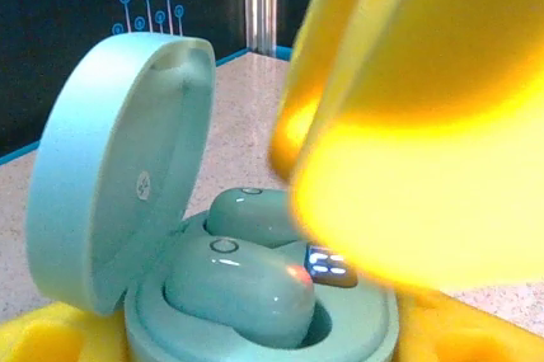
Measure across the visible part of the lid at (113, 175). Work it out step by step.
Real span: about 3.6 cm
Opposite edges: (78, 308), (152, 33)
Span in the image = sqrt((152 - 78)^2 + (308 - 33)^2) = 285 px
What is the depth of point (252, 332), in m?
0.061
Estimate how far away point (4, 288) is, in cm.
35.7
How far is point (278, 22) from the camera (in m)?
0.843
